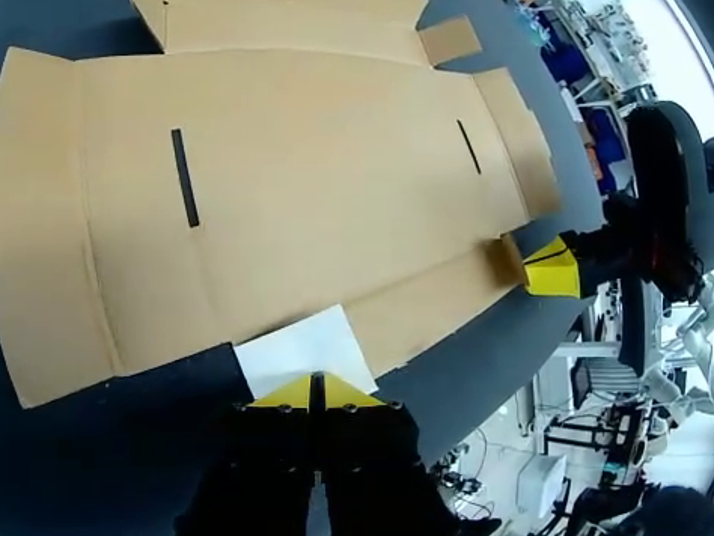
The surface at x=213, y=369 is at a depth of 0.105 m.
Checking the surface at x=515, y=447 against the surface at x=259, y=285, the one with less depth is the surface at x=259, y=285.
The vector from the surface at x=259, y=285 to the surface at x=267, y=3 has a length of 0.167 m.
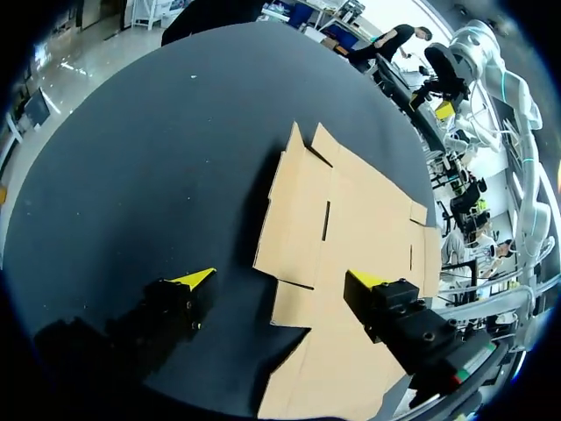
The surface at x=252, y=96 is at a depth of 0.201 m.
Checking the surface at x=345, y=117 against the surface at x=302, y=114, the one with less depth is the surface at x=302, y=114.
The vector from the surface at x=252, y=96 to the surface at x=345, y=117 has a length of 0.167 m.
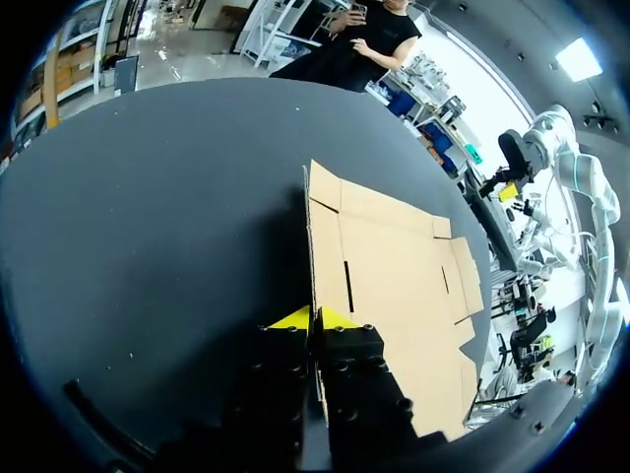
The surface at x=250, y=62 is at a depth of 2.087 m.
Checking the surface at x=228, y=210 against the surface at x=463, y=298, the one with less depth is the surface at x=228, y=210.
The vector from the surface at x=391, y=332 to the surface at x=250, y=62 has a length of 3.274 m.
